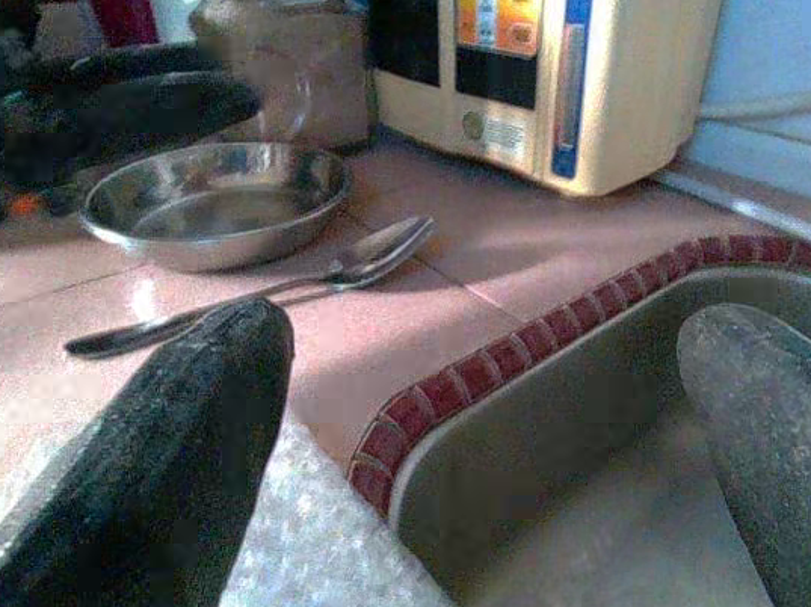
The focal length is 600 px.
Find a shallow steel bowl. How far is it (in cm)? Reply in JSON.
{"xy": [212, 204], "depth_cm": 41.3}
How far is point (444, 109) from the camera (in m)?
0.432
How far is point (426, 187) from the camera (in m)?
0.432
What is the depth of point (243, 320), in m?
0.087
